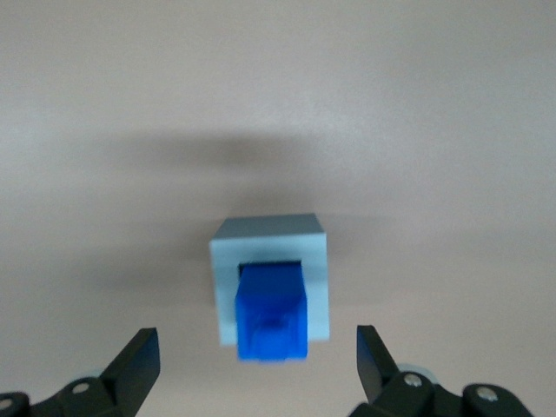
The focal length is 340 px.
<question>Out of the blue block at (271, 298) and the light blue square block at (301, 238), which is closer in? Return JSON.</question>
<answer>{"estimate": "blue block"}</answer>
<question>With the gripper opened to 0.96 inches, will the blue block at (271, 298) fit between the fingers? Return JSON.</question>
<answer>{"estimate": false}</answer>
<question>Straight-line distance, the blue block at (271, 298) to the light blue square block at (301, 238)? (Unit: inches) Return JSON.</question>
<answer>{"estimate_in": 2.5}</answer>
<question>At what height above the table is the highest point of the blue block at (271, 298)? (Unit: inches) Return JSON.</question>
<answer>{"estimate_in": 5.7}</answer>
